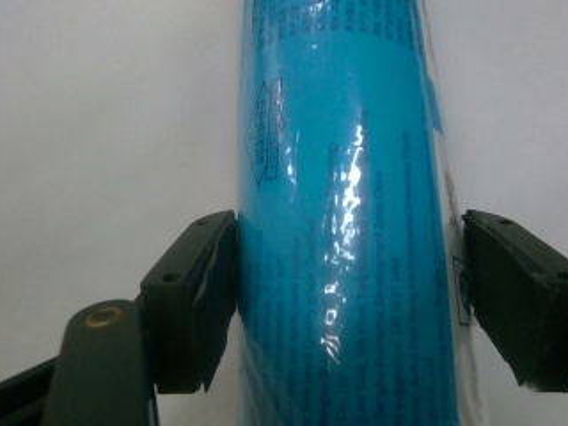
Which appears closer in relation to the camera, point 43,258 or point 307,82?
point 307,82

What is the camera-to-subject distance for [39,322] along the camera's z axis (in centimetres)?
13.3

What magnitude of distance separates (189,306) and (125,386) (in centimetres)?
1.7

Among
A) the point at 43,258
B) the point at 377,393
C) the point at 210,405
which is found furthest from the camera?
the point at 43,258

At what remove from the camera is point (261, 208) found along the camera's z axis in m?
0.077

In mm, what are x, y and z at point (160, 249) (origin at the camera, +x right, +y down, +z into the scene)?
(-43, 13, 139)

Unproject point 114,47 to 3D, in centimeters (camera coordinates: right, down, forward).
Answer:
(-6.9, -6.8, 16.2)

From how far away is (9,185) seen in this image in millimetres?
146

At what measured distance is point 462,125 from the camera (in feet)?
0.496

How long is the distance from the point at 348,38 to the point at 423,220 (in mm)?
42

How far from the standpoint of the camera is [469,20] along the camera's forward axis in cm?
16.5

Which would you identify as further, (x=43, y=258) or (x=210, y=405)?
(x=43, y=258)

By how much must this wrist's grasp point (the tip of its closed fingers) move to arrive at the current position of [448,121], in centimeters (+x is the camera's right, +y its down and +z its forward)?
(4.8, -4.4, 4.0)

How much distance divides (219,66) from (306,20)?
0.272 feet

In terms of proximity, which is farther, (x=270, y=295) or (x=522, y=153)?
(x=522, y=153)

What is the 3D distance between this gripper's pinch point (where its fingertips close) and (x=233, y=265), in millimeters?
39

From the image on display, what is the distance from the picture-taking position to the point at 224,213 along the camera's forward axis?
0.093 meters

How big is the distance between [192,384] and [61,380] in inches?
0.92

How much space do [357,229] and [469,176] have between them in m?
0.099

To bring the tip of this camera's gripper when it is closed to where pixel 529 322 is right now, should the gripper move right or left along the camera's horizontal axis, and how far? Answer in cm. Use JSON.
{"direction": "right", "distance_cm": 2.5}

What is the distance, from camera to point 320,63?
0.264 feet

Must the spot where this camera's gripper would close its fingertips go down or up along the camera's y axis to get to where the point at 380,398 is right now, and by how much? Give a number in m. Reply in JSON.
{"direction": "down", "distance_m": 0.024}

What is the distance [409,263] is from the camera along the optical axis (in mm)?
67

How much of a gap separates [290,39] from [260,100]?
15 millimetres

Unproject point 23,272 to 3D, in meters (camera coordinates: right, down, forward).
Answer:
(-0.089, 0.020, 0.137)

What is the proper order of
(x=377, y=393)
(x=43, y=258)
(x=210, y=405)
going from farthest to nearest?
(x=43, y=258) → (x=210, y=405) → (x=377, y=393)

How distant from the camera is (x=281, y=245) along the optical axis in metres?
0.073
